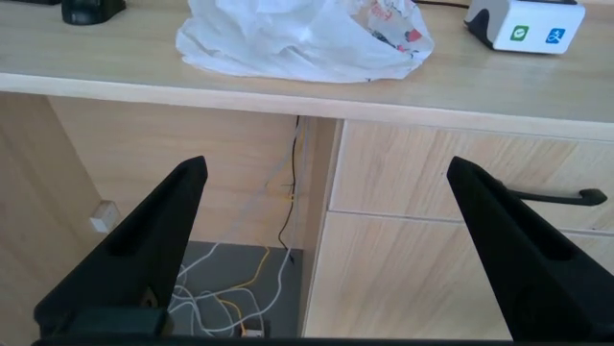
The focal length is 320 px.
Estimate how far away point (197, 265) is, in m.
1.207
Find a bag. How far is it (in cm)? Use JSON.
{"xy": [298, 38], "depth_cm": 24.7}
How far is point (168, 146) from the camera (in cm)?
97.8
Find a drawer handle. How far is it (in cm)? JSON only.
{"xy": [551, 196], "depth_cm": 34.8}
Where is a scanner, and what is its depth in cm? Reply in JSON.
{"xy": [527, 22], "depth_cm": 39.7}
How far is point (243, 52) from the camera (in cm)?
29.1
